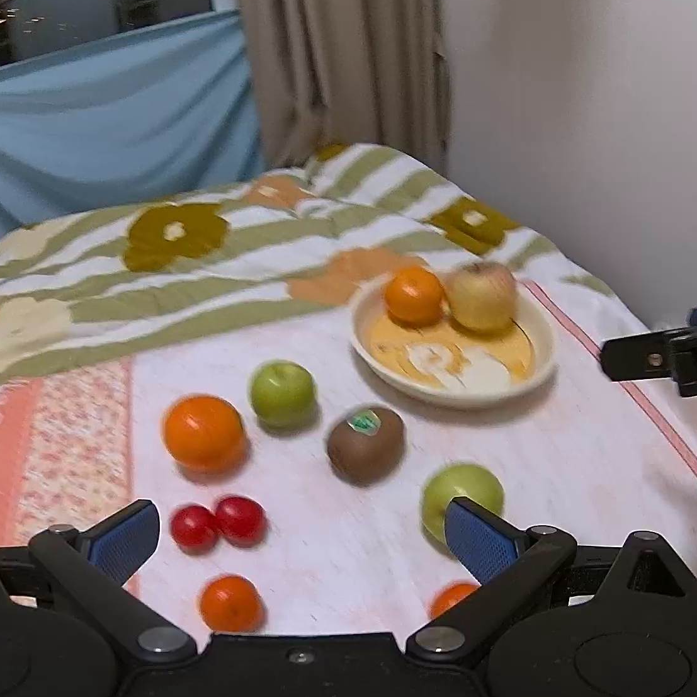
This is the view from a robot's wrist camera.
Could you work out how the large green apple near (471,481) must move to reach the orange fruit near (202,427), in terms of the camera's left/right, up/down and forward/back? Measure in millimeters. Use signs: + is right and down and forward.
-175, -31, +55
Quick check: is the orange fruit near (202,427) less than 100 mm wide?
yes
